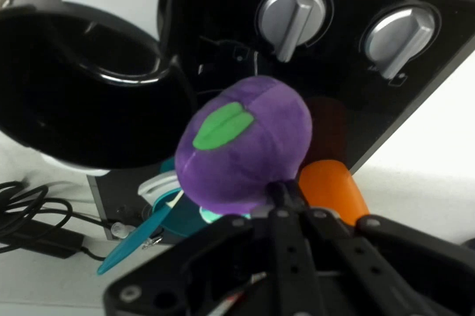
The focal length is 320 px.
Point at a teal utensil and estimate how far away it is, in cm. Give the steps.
Position in the image: (130, 242)
Endpoints: (97, 273), (178, 201)
Apparent span = √((178 − 97)² + (273 − 201)²) = 108 px
Physical span ≈ 8.3 cm
Depth = focal length × physical span ÷ apparent span = 320 × 8.3 ÷ 108 = 24.6 cm
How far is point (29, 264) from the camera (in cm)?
56.7
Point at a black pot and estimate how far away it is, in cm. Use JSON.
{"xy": [101, 62], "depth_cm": 23.7}
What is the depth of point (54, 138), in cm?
20.7
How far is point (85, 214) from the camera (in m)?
0.485
